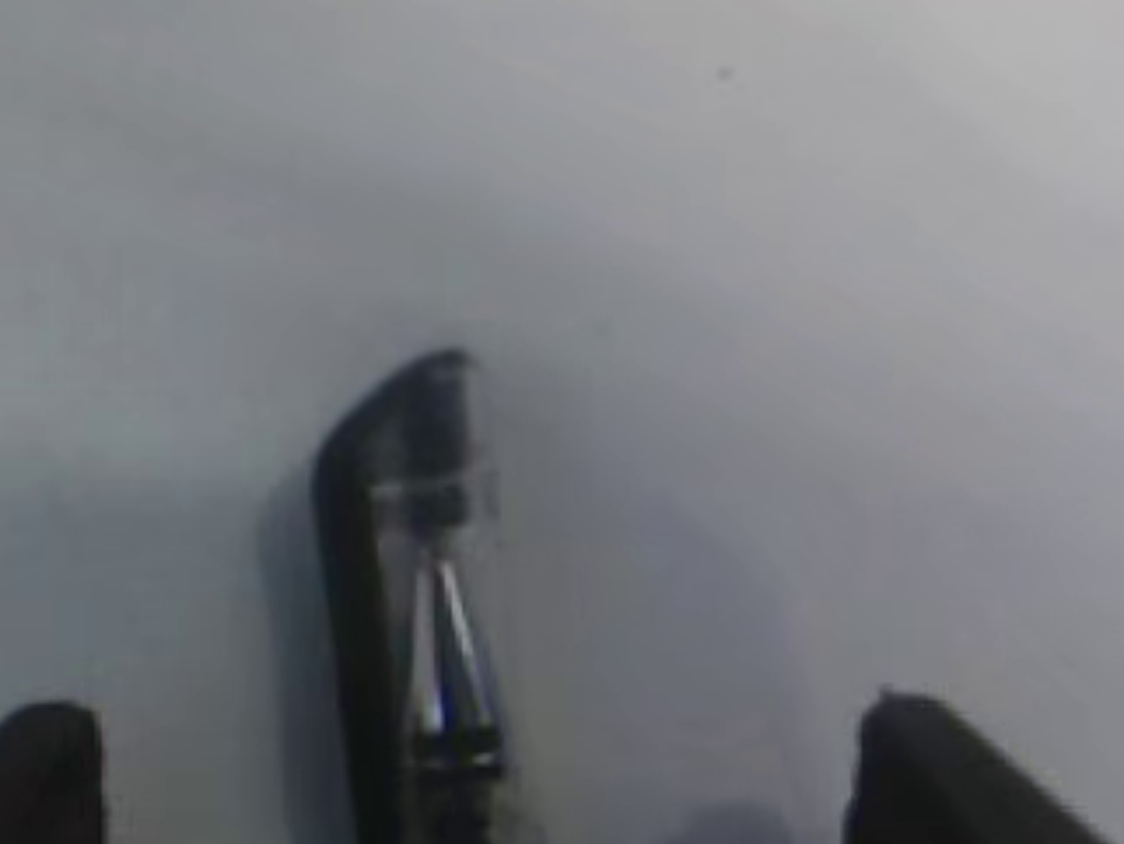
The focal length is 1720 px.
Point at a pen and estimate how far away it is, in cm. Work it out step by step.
Position in the image: (400, 481)
Edges: (359, 831), (523, 810)
Span in pixels = sqrt((523 - 359)**2 + (831 - 810)**2) = 165 px
Real span ~ 1.2 cm
Depth = focal length * real span / span in pixels = 1720 * 1.2 / 165 = 12.5 cm
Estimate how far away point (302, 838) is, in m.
0.126
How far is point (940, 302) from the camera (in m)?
0.130
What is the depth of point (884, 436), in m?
0.129
